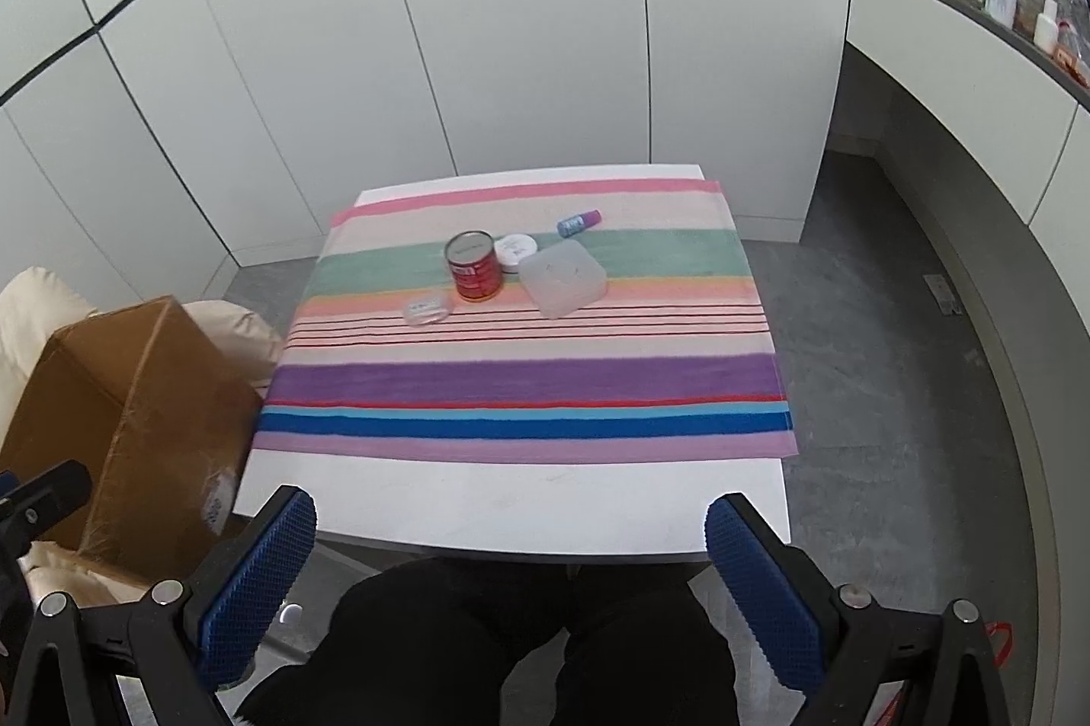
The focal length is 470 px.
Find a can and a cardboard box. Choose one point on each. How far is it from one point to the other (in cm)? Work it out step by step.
Can: at (473, 261), depth ≈ 48.2 cm
Cardboard box: at (152, 468), depth ≈ 32.2 cm
Offset in the image plane ≈ 34.4 cm
Depth offset = 48.2 − 32.2 = 16.0 cm
Total distance = √(offset in the image plane² + depth offset²) = √(34.4² + 16.0²) = 37.9 cm
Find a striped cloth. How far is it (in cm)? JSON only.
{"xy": [664, 371], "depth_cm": 43.5}
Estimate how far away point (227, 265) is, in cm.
139.7
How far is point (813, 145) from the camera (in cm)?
83.6
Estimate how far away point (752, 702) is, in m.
0.553
